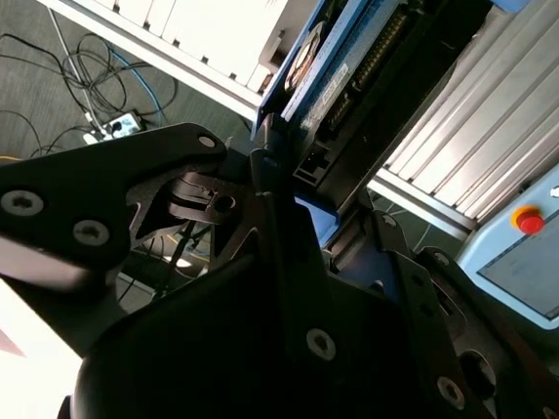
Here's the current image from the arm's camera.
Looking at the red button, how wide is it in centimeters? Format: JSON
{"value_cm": 3.0}
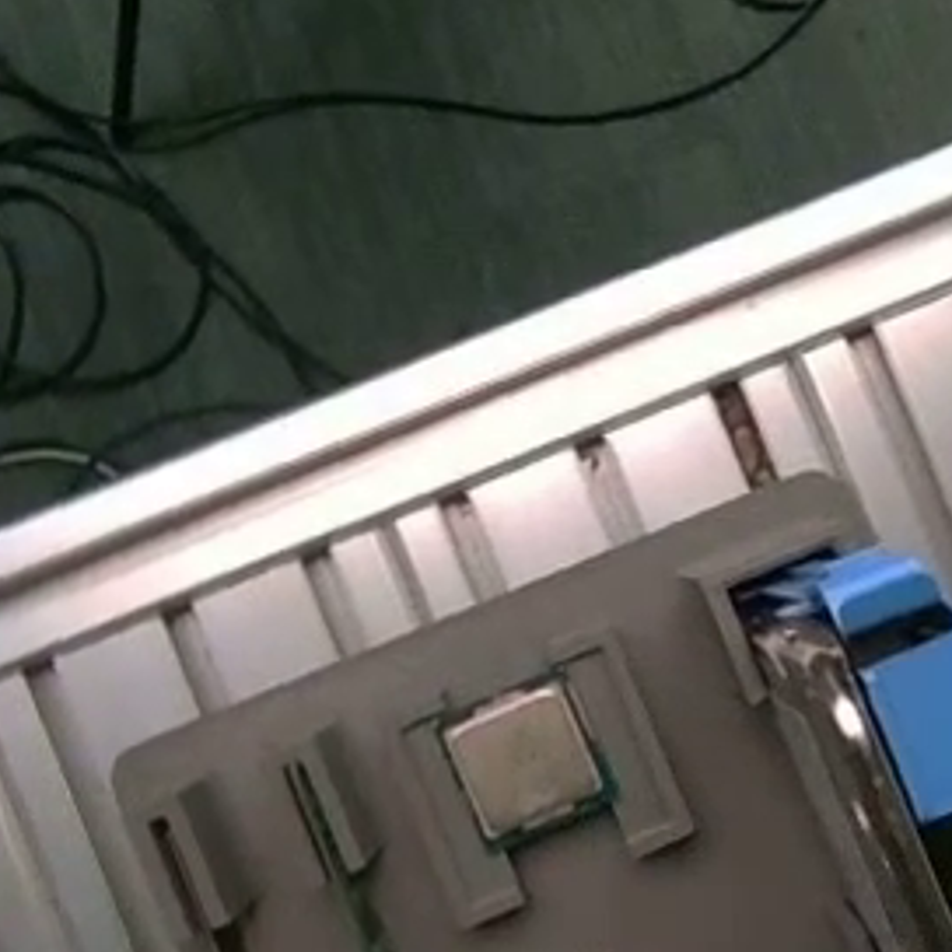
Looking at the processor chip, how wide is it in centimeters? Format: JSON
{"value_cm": 3.4}
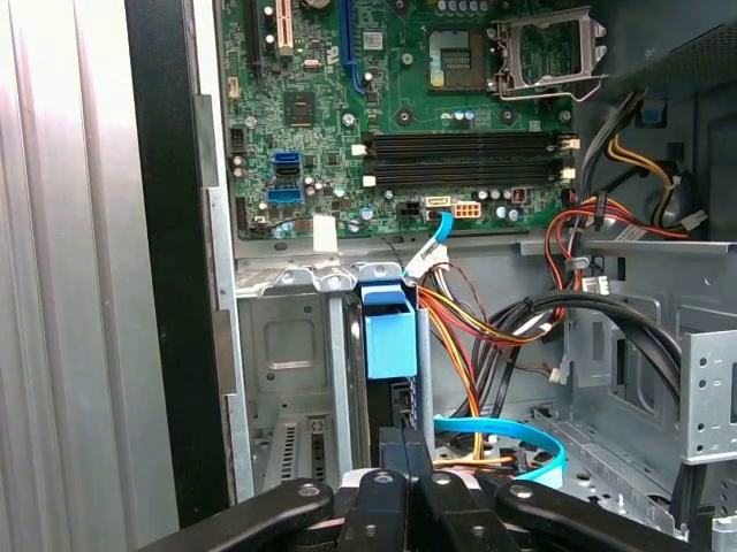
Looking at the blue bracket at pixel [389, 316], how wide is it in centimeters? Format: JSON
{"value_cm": 2.2}
